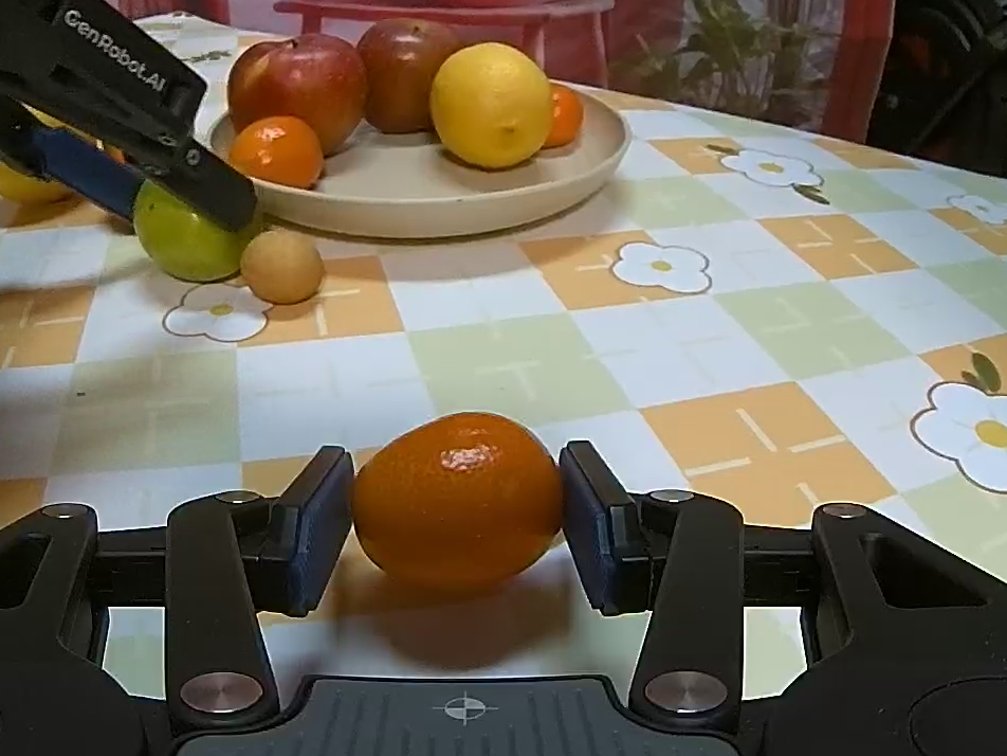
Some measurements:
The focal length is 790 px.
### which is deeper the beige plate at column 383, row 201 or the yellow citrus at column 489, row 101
the yellow citrus

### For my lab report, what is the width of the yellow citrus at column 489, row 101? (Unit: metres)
around 0.055m

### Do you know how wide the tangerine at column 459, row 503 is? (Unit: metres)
around 0.036m

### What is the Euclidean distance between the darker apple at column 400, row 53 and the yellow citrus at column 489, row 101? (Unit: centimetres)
around 7.2cm

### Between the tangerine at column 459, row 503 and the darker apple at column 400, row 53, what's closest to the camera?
the tangerine

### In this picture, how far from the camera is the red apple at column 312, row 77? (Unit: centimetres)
around 34.2cm

